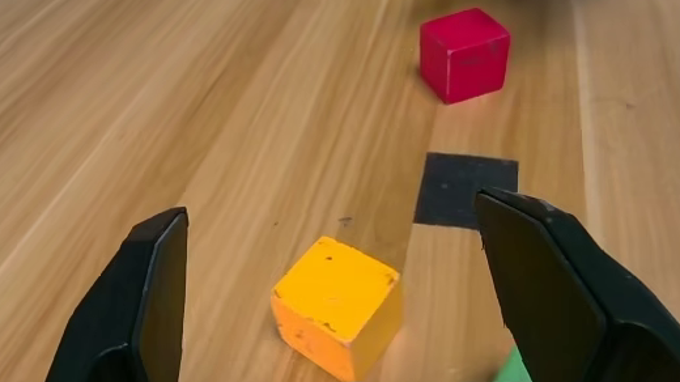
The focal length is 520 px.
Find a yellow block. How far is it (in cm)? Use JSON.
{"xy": [336, 304], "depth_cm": 20.1}
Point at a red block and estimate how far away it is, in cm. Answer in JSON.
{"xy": [464, 47], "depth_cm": 30.5}
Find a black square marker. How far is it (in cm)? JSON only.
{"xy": [453, 178], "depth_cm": 28.8}
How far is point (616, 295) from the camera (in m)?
0.077
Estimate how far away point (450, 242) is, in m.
0.258
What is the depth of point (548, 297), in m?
0.091
